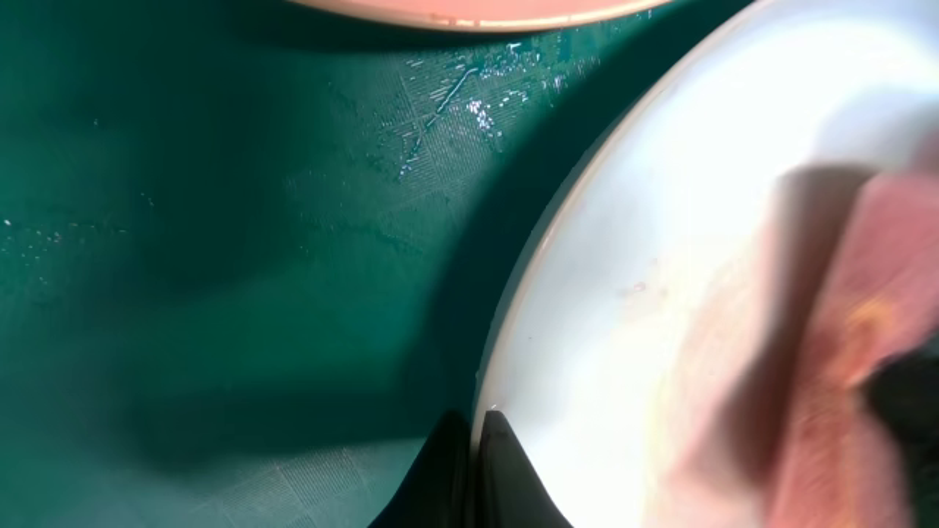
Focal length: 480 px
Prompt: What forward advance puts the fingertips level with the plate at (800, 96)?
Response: 0.039 metres.

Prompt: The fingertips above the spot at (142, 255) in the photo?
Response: No.

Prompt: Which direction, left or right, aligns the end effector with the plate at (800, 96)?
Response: Right.

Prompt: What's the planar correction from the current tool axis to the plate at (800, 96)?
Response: 0.073 metres to the right, 0.060 metres up.

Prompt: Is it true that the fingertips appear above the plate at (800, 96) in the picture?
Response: No.

